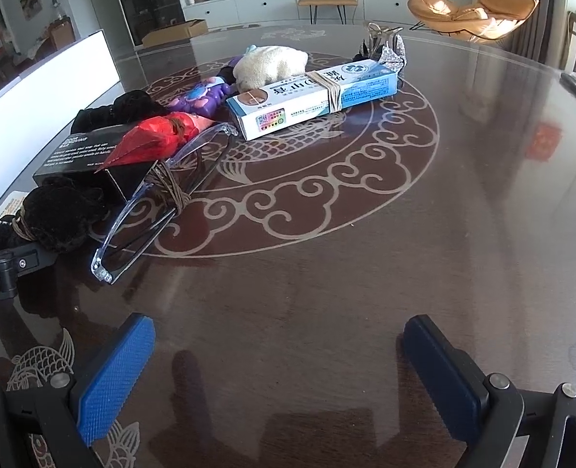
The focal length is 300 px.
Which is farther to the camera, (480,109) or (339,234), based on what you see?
(480,109)

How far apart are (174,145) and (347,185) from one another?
4.19 inches

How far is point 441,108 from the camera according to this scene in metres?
0.223

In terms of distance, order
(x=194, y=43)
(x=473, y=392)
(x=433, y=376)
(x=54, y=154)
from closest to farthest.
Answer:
(x=473, y=392) → (x=433, y=376) → (x=54, y=154) → (x=194, y=43)

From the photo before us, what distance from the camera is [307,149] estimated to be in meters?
0.195

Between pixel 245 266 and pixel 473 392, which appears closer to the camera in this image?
pixel 473 392

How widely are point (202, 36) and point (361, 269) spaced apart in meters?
0.596

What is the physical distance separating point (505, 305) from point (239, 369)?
0.412 feet

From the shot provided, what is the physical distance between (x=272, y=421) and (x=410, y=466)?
5.7cm

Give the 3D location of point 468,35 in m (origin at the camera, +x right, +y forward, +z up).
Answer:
(1.054, 1.188, 1.132)

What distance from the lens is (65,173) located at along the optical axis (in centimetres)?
16.1

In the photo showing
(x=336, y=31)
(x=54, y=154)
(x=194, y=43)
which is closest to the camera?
(x=54, y=154)

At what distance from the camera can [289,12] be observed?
2151 millimetres

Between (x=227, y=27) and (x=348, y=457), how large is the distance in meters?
3.173

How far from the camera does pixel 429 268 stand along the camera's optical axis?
5.14 inches

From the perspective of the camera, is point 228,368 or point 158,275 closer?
point 228,368

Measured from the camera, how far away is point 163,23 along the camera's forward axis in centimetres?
245.9

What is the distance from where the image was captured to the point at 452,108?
223 millimetres

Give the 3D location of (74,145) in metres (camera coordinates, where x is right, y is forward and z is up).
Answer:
(-0.170, 0.185, 0.071)

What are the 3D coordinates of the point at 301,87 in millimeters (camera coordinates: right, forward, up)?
(11, 208, 112)

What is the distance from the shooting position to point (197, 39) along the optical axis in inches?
18.93

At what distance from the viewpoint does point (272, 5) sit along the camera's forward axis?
6.966ft

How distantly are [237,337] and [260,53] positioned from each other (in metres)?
0.230
